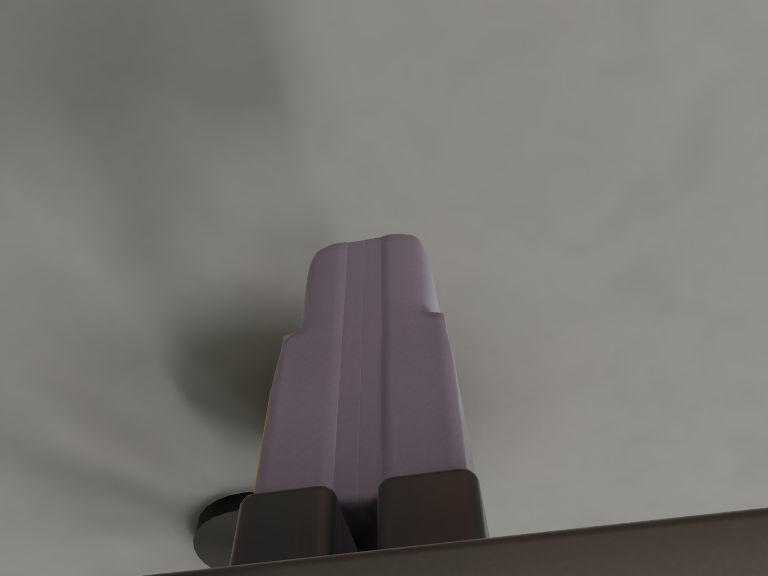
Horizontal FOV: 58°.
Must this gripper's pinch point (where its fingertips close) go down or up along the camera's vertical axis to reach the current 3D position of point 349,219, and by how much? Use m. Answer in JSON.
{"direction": "up", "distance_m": 0.025}

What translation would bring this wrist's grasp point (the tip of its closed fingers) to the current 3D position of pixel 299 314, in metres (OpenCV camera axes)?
(-0.027, 0.003, 0.086)

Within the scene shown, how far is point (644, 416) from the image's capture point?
0.250m

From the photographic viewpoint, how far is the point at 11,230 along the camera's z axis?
0.196 metres

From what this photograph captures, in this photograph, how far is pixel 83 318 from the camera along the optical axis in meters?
0.218

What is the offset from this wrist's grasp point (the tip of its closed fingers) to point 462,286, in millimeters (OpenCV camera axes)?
(24, -6, 79)

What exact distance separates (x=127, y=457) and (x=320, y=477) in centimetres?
20.9

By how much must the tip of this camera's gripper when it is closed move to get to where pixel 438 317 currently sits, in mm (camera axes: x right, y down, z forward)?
(8, -1, -31)

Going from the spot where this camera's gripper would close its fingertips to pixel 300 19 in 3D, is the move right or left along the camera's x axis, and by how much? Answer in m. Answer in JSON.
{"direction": "left", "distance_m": 0.020}

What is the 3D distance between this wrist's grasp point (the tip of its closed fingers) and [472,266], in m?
0.080

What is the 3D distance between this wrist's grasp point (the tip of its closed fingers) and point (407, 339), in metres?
0.035

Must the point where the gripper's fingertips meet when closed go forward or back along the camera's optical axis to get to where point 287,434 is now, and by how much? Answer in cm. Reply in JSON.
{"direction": "back", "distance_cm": 4.4}

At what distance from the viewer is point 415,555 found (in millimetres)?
65

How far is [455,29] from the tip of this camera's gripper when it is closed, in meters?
0.074

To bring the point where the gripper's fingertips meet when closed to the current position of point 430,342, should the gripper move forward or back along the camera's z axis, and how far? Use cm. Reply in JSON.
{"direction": "back", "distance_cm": 3.6}

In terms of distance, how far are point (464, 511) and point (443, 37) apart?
121 mm

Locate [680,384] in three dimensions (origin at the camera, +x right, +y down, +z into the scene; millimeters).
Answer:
(103, 34, 239)

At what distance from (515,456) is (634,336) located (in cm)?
7.1

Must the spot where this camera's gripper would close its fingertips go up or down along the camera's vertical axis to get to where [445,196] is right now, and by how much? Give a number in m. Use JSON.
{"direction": "up", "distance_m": 0.031}

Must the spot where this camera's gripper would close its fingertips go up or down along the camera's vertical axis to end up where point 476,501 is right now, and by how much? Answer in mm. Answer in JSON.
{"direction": "down", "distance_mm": 18}
